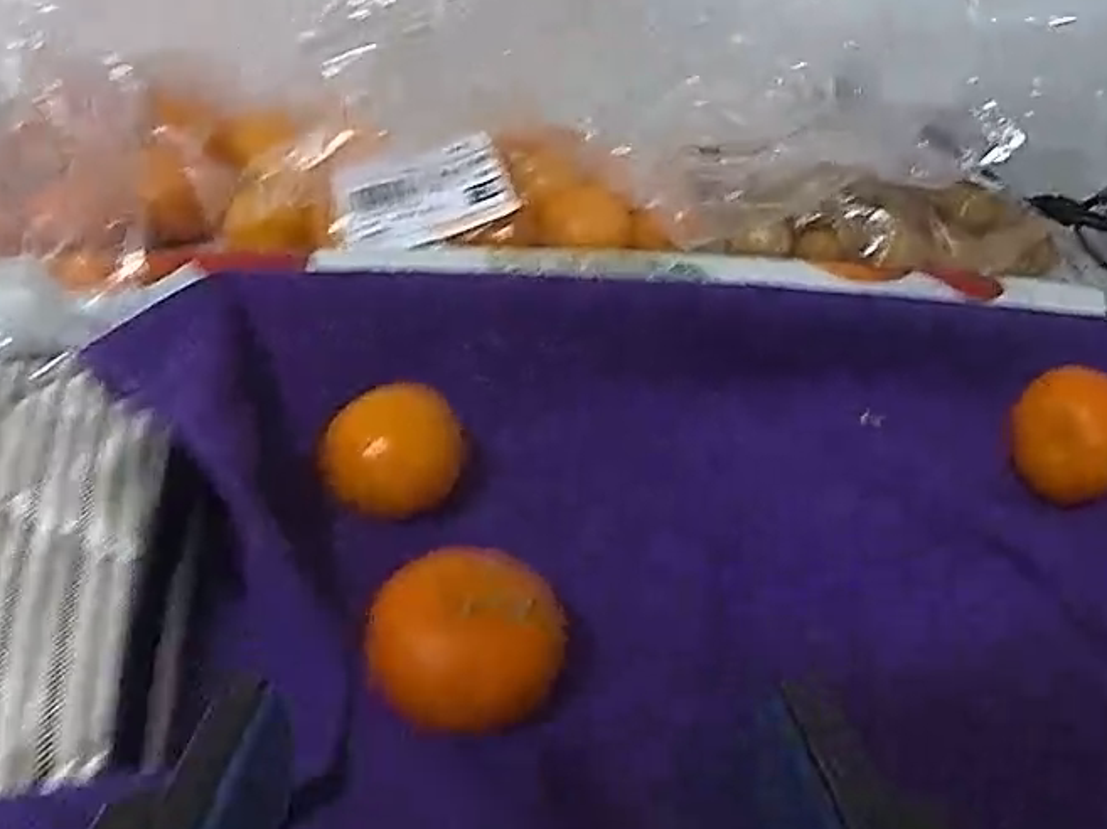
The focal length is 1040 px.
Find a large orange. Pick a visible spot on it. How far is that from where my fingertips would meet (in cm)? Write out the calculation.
Where the fingertips would meet: pixel (519, 706), depth ≈ 13.1 cm
Large orange: pixel (467, 632), depth ≈ 20.6 cm
Ahead = object depth - fingertip depth = 20.6 - 13.1 = 7.5 cm
Right of the fingertips ≈ -1.1 cm
Down from the fingertips ≈ 0.5 cm
Distance = √(ahead² + right² + down²) = √(7.5² + (-1.1)² + 0.5²) = 7.6 cm
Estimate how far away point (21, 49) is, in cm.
30.3
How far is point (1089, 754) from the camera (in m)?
0.225
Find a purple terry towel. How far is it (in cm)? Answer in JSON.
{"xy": [757, 487], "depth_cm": 28.9}
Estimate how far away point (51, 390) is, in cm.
29.7
